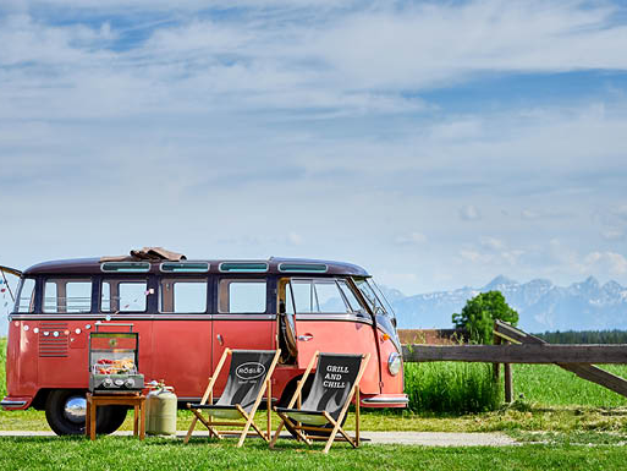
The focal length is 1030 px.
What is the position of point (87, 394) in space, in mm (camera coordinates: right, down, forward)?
(-2956, 2078, 13494)

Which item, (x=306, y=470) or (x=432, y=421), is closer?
(x=306, y=470)

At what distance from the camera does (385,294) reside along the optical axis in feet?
52.2

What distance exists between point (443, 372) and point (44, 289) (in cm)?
704

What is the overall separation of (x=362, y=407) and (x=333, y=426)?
3822 millimetres

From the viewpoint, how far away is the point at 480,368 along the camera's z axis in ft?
59.7

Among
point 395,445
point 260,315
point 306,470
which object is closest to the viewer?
point 306,470

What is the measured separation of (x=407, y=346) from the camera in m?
18.2

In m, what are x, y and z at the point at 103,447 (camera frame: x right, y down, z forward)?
(-2.49, 2.51, 12.24)

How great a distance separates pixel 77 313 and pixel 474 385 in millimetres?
6849

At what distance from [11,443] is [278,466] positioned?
3.92 m

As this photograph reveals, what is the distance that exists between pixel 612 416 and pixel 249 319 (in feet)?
20.1

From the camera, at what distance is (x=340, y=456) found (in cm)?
1156

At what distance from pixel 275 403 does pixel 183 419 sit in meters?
3.08

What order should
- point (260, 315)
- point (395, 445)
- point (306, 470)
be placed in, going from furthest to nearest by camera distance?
point (260, 315)
point (395, 445)
point (306, 470)

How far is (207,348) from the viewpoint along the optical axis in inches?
600

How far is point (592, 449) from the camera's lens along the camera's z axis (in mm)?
12394

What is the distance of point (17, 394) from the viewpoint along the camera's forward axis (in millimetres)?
15362

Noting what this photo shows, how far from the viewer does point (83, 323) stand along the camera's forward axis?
606 inches

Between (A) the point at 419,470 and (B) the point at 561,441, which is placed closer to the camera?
(A) the point at 419,470

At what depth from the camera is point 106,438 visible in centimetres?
1323

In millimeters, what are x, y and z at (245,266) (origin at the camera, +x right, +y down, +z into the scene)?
(-1018, 455, 15334)

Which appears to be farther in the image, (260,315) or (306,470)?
(260,315)
